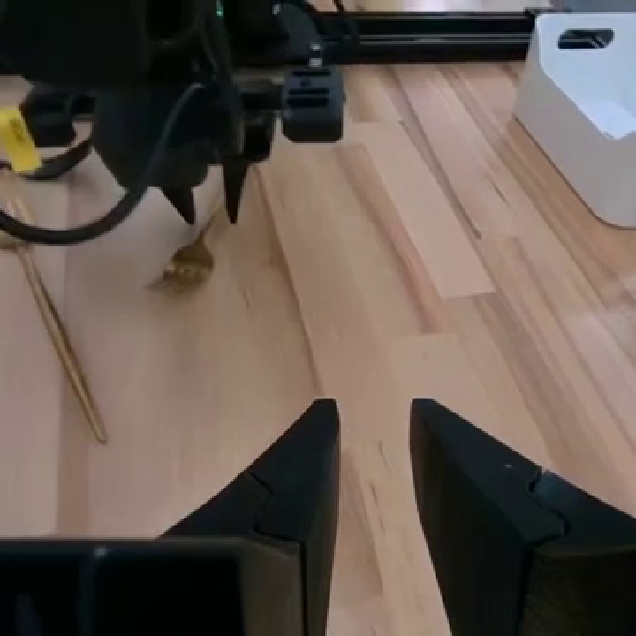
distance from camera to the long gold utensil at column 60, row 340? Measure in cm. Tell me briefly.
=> It's 31.8 centimetres away.
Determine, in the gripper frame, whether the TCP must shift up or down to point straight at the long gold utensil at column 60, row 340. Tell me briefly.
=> The gripper should go down.
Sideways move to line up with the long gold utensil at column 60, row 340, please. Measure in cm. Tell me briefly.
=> Maybe 16.0 centimetres left.
